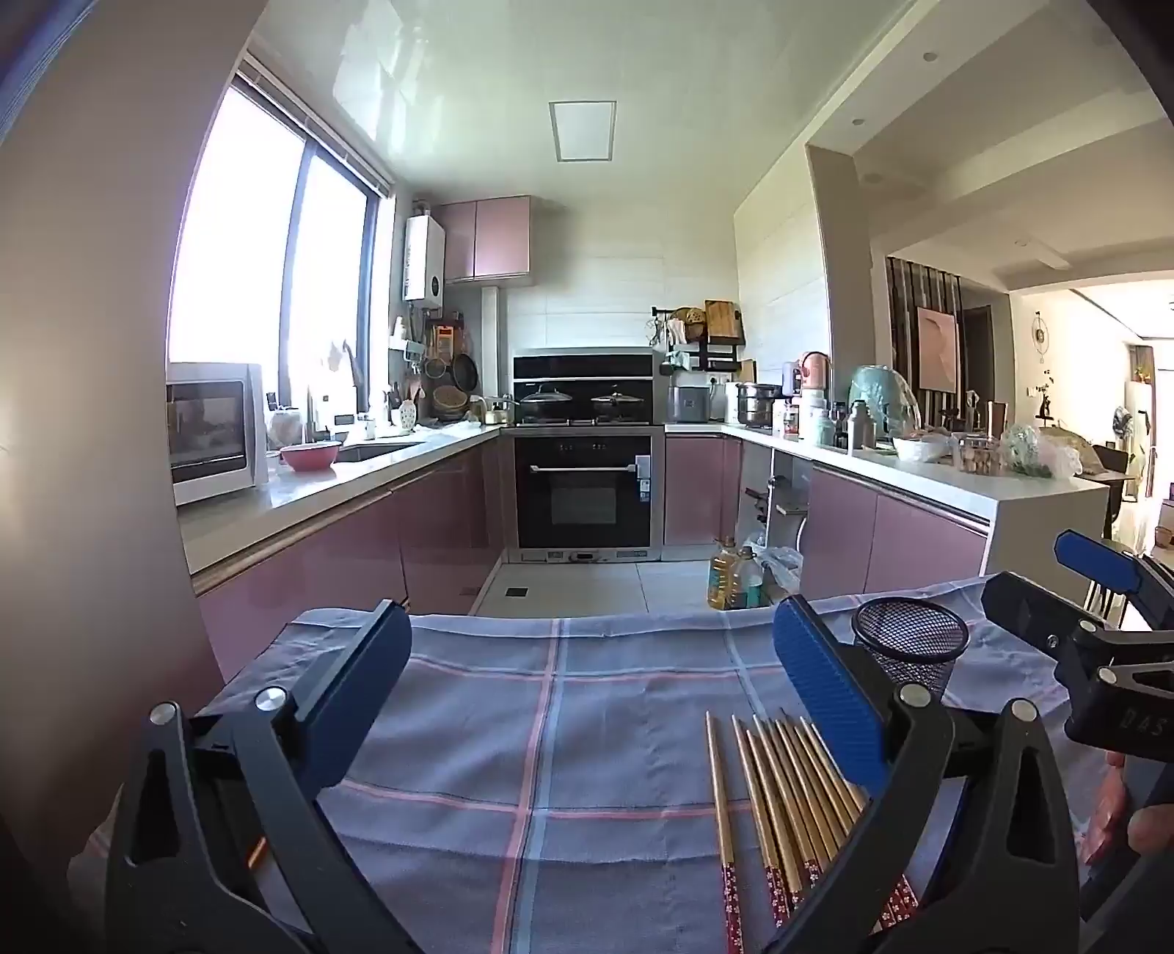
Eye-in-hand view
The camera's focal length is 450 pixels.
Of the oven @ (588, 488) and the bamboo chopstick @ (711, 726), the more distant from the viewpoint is the oven.
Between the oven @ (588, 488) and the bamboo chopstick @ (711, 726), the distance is 2.23 m.
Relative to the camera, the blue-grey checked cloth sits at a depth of 0.22 m.
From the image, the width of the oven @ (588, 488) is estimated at 0.84 m.
